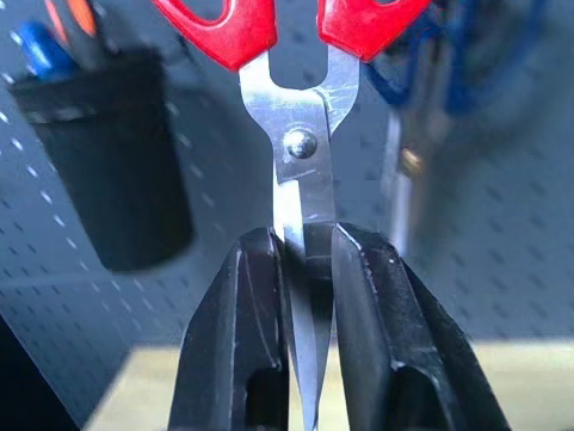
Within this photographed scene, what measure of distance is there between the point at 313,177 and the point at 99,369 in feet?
1.617

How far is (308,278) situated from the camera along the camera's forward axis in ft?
0.343

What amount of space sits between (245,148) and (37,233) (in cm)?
22.2

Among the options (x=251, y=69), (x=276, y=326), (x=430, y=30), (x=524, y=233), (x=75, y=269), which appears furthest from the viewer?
(x=75, y=269)

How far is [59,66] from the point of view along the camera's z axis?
9.96 inches

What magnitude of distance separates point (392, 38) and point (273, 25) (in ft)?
0.084

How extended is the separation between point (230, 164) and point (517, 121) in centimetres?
17.7

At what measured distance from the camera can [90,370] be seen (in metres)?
0.518

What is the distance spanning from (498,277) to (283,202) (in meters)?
0.271

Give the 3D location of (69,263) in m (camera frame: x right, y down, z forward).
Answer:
(-0.198, 0.044, 0.421)

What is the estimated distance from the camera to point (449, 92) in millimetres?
234

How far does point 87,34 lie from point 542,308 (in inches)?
13.49

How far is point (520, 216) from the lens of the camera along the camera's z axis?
0.982ft

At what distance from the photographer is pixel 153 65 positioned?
0.246m

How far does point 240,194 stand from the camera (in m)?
0.334

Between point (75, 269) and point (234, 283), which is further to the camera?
point (75, 269)

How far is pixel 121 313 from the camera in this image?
449 millimetres

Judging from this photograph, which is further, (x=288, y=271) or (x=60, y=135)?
(x=60, y=135)

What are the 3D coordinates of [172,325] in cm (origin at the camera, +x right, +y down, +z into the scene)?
(-10.8, 10.3, 44.1)

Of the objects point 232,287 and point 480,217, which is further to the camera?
point 480,217

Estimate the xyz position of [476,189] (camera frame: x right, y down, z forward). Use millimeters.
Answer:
(117, -16, 295)

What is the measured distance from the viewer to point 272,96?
0.103 metres

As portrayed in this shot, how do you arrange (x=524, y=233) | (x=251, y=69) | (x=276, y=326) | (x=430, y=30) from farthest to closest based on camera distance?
(x=524, y=233)
(x=430, y=30)
(x=251, y=69)
(x=276, y=326)
